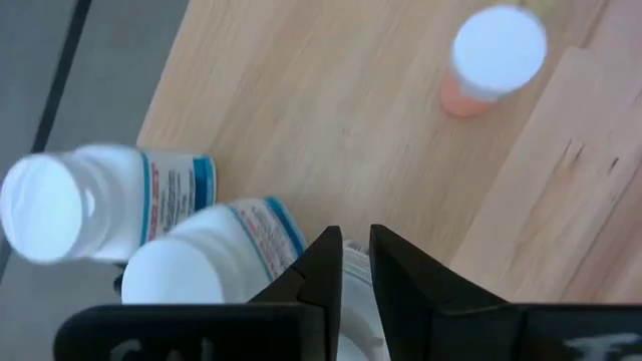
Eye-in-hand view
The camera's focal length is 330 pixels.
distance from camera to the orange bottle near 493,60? 9.7 centimetres
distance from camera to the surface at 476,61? 9.8 centimetres
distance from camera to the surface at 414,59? 16.1 centimetres
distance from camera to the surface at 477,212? 29.3 centimetres
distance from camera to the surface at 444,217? 16.1 centimetres
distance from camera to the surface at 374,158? 16.7 centimetres
